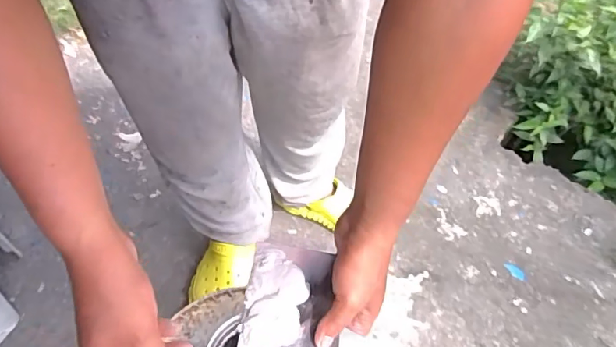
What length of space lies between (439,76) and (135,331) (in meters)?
0.295

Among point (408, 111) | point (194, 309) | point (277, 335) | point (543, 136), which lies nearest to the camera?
point (408, 111)

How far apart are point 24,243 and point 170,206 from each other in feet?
1.106

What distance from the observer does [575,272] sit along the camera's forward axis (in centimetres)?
107.9

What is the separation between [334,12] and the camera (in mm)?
590

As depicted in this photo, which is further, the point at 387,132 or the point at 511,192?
the point at 511,192

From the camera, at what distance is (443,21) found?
31.8cm

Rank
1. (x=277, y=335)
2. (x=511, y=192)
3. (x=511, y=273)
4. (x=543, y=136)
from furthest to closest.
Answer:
(x=543, y=136) > (x=511, y=192) > (x=511, y=273) > (x=277, y=335)

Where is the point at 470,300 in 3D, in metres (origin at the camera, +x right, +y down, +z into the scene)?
(0.339, 0.264, 1.040)

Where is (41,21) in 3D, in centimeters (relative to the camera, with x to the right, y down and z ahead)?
(-19.7, -11.2, 33.1)

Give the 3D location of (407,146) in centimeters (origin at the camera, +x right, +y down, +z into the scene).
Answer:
(8.0, -2.2, 38.8)

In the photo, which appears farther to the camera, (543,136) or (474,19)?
(543,136)

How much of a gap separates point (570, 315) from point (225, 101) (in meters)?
0.833

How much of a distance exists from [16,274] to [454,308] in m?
0.949

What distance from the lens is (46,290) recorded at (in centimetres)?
102.7

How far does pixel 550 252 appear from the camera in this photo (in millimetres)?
1110

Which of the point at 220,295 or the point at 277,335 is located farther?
the point at 220,295

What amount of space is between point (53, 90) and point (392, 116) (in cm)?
25.8

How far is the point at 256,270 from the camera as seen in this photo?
0.516 m

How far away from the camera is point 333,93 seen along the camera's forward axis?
2.368 feet

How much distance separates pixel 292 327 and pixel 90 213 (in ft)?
0.752

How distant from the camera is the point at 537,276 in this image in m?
1.085

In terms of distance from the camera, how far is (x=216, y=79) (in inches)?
24.24
